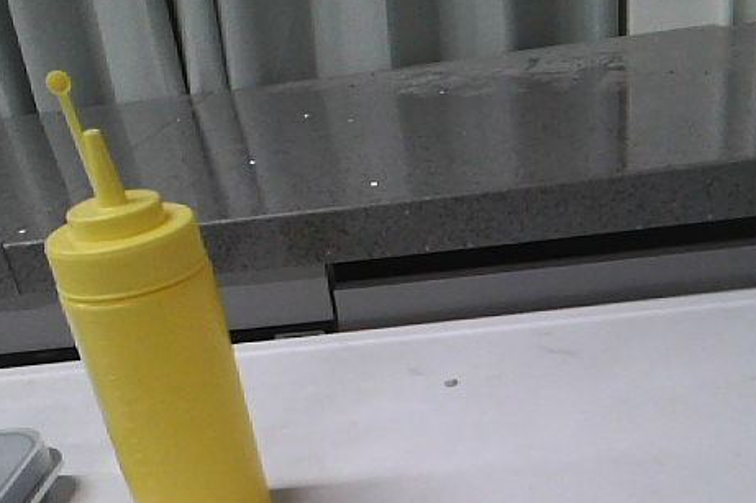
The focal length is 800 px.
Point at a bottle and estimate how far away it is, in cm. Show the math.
Position in the image: (141, 302)
Endpoints: (76, 339), (216, 292)
Size in the image = √((216 - 76)² + (339 - 292)²) = 148 px
Real size ≈ 5.9 cm
Distance from the camera = focal length · real size / size in the image = 800 · 5.9 / 148 = 31.9 cm
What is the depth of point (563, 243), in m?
0.581
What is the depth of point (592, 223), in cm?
53.5
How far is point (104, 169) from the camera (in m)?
0.313
